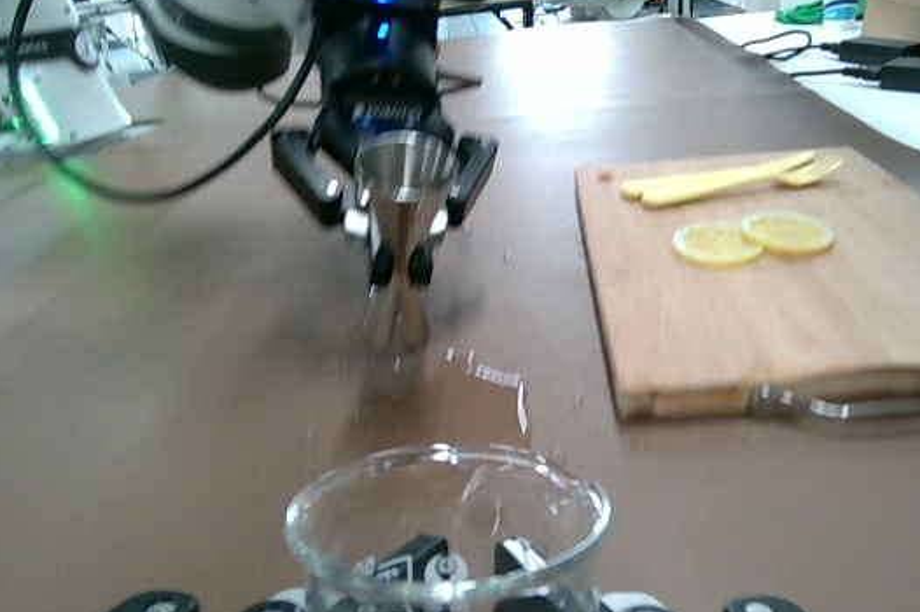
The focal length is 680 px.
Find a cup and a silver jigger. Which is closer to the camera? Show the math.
Cup: pixel (453, 600), depth ≈ 10.4 cm
Silver jigger: pixel (406, 170), depth ≈ 33.2 cm
Depths: 10.4 < 33.2
Answer: cup
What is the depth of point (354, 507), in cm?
18.1
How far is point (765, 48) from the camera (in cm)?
110.0
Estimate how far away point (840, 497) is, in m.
0.269
